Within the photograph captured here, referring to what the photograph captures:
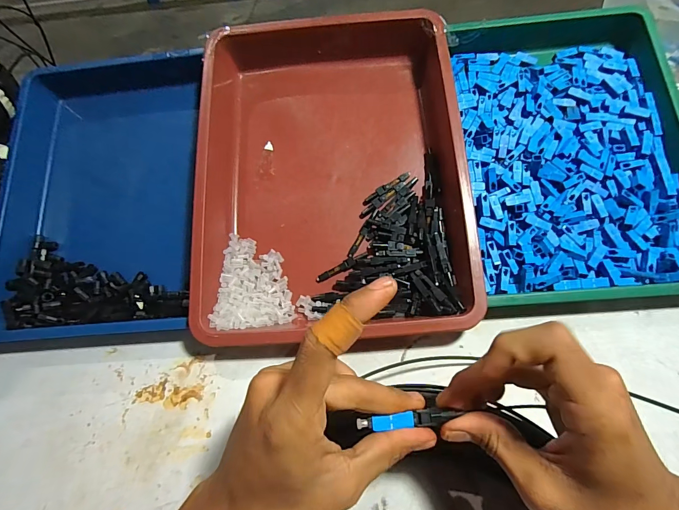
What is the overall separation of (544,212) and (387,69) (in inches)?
9.81

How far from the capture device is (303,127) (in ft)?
1.371

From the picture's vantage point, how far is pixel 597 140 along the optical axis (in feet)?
1.176

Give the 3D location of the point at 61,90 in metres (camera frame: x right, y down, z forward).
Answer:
(-0.344, -0.205, 0.445)

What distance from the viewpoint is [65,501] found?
0.289 m

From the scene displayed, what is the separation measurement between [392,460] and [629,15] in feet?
1.666

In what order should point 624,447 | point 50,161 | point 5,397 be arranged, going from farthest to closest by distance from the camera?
point 50,161
point 5,397
point 624,447

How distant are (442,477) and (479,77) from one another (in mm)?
405

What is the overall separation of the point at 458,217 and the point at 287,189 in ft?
0.622

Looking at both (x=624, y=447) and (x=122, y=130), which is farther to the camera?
(x=122, y=130)

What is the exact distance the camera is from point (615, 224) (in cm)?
33.7

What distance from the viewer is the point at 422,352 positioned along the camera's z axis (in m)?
0.328

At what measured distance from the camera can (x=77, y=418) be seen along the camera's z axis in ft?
1.068

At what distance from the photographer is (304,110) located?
1.393 feet

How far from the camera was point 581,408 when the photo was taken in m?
0.158

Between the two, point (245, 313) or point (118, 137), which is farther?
point (118, 137)

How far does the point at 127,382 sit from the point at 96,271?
133mm

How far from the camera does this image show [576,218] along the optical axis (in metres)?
0.345

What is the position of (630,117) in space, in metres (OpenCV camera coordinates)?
(0.310, -0.146, 0.359)

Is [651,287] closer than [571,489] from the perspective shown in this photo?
No

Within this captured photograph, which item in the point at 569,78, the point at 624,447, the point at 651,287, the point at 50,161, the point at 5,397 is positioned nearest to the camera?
the point at 624,447

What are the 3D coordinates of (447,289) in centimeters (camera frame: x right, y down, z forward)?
(10.2, 3.2, 32.9)

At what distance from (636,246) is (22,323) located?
2.017ft
